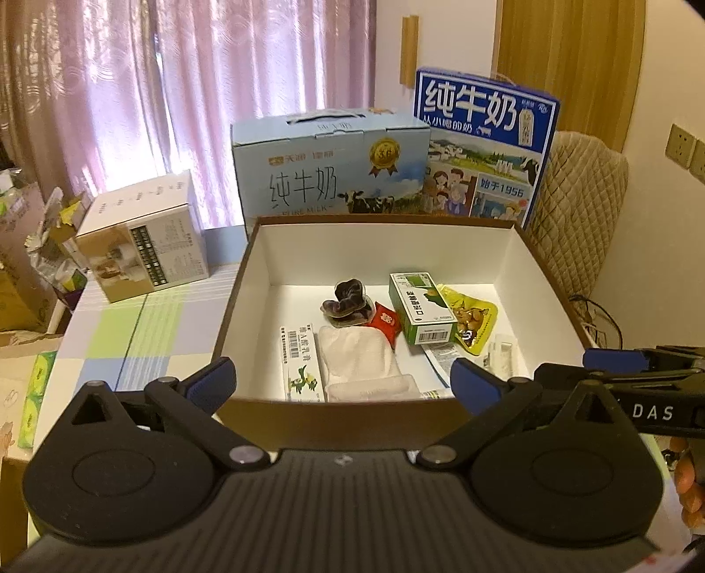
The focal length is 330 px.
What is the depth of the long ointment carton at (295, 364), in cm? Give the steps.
True size ~ 3.9 cm
Opposite edges: (282, 366), (318, 362)
Size in the image = sqrt((318 - 282)**2 + (366 - 362)**2) = 36 px
Depth = focal length * true size / size in the image = 330 * 3.9 / 36 = 35.8 cm
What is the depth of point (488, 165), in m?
0.467
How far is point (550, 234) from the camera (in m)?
0.634
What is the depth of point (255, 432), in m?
0.251
